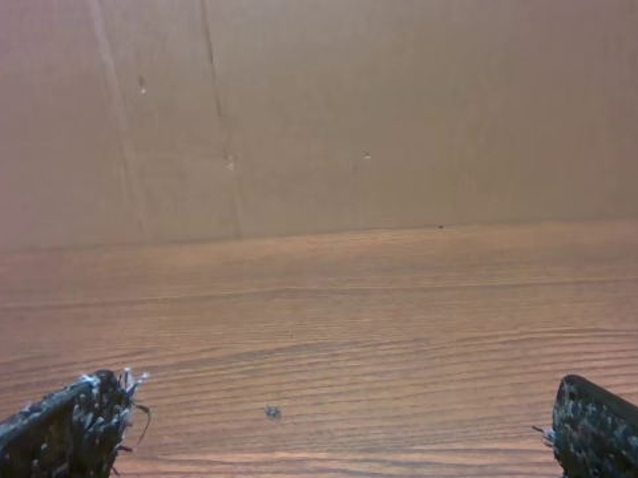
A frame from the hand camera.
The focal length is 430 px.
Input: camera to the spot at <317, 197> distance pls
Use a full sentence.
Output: The spot at <317, 197> sits 62.5 centimetres from the camera.
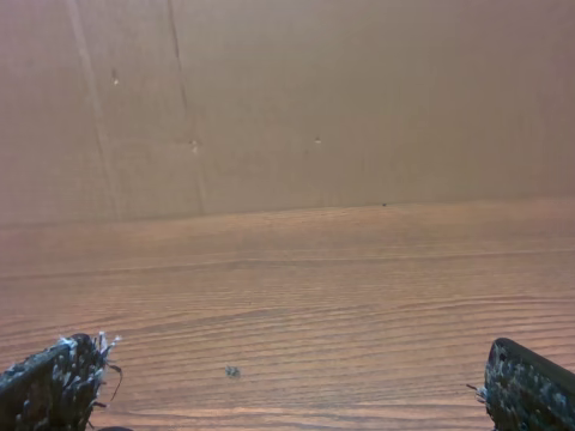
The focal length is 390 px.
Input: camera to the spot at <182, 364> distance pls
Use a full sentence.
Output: The spot at <182, 364> sits 34.8 centimetres from the camera.
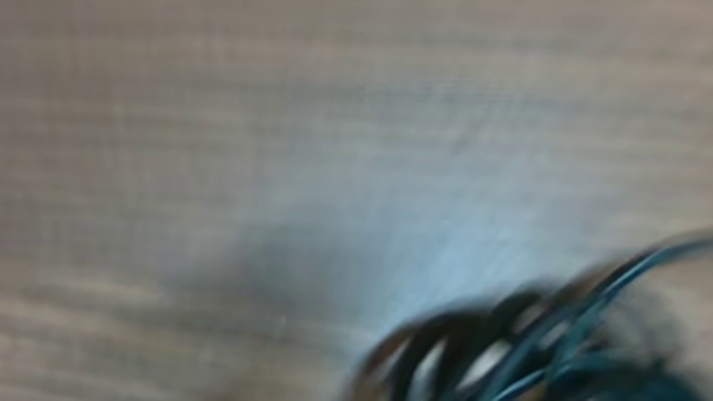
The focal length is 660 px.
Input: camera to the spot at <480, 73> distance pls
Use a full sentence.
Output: The spot at <480, 73> sits 18.8 centimetres from the camera.
